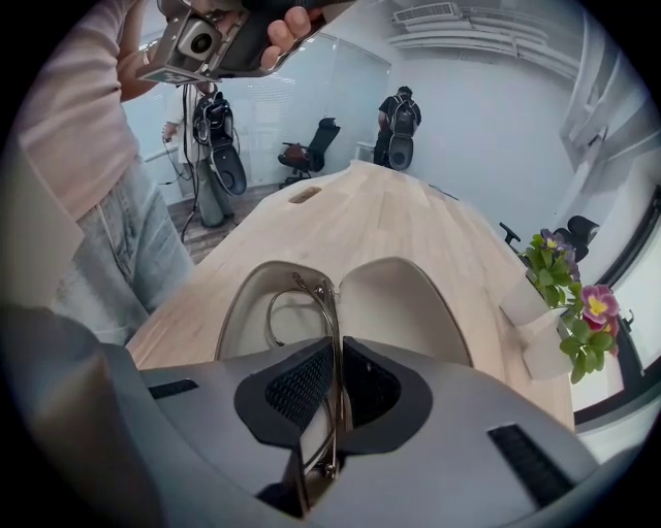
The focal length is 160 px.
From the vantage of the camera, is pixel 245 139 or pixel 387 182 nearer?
pixel 387 182

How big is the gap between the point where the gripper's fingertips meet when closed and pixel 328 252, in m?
0.12

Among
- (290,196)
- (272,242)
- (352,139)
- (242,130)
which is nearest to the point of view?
(272,242)

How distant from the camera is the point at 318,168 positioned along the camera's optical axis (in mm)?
1929

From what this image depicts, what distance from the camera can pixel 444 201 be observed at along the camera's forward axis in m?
0.54

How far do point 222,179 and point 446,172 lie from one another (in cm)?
278.8

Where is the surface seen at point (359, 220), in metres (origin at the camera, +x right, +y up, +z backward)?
(0.044, 0.078, -0.284)

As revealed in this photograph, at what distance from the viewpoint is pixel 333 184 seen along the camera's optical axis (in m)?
0.41

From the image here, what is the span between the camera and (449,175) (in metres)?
1.85

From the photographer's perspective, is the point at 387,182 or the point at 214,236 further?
the point at 214,236

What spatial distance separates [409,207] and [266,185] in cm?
236.5

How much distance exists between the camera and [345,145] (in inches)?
92.01

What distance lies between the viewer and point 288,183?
82.08 inches

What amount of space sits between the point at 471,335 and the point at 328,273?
7.60 inches

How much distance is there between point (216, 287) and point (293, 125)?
8.647 feet

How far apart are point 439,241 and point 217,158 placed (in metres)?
1.42

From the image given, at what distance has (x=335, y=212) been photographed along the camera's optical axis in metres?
0.29

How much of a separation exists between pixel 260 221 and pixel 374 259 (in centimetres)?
18.9

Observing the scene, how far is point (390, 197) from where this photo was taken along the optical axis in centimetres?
41.6

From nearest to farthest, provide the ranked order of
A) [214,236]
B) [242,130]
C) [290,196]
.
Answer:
[290,196] < [214,236] < [242,130]

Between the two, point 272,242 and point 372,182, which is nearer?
point 272,242

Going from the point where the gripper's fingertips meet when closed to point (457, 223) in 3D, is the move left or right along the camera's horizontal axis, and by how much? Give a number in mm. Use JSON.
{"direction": "right", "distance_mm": 369}

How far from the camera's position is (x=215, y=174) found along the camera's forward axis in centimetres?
91.0

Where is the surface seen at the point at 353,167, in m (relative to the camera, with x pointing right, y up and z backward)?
(0.077, 0.421, -0.633)

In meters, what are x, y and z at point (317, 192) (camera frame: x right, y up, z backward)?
(-0.045, 0.167, -0.354)

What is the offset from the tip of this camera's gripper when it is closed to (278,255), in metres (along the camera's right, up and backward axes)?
(-0.066, 0.061, -0.082)
